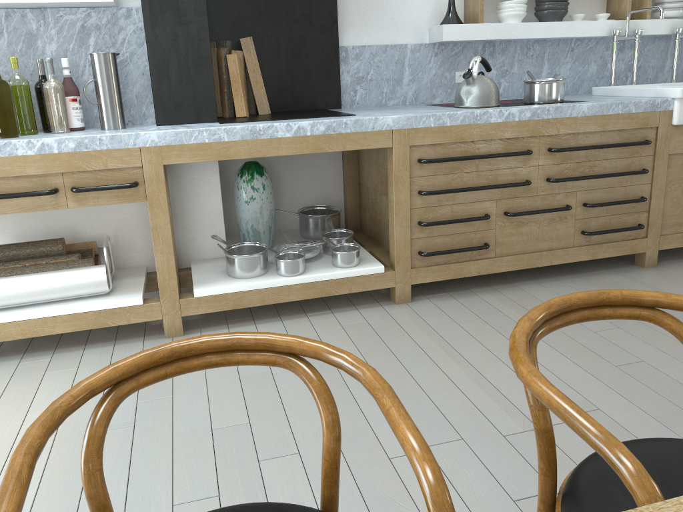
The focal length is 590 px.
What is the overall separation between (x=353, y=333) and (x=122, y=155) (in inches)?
50.9

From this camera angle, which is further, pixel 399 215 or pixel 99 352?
pixel 399 215

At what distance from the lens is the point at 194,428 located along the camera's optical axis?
2.05 meters

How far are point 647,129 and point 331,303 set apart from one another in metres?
1.96

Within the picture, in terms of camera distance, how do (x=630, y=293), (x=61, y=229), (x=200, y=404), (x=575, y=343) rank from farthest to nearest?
(x=61, y=229)
(x=575, y=343)
(x=200, y=404)
(x=630, y=293)

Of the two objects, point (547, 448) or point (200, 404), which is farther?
point (200, 404)

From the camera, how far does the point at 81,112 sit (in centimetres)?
275

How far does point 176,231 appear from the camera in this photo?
318cm

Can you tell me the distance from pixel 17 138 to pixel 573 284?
2.83 meters

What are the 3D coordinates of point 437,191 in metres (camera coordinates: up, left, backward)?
(0.23, -0.48, -2.93)

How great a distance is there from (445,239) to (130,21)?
190 centimetres

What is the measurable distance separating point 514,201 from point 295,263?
3.95 feet

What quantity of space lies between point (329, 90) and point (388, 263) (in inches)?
45.4

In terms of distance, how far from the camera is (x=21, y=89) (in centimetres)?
257

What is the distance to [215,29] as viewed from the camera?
3310mm

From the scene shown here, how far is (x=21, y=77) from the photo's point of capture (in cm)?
258

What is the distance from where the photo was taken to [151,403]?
87.6 inches

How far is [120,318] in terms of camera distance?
2.71 meters

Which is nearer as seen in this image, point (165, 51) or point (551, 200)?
point (165, 51)

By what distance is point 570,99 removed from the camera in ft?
11.5

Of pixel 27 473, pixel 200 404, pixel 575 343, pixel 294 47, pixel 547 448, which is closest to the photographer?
pixel 27 473

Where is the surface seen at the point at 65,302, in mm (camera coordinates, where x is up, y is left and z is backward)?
(-292, 1258, -2690)

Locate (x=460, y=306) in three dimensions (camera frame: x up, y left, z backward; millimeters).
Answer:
(-347, -607, -3012)
